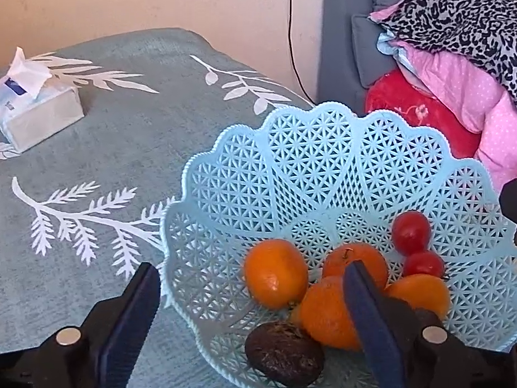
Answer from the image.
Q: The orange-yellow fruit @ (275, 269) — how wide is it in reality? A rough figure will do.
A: about 35 mm
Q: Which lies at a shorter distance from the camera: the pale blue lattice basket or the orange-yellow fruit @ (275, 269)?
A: the orange-yellow fruit
